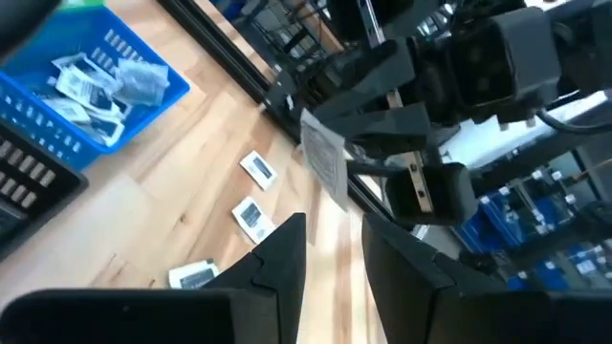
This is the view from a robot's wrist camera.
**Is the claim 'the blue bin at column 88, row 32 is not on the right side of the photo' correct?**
yes

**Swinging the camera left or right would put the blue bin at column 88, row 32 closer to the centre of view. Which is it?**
left

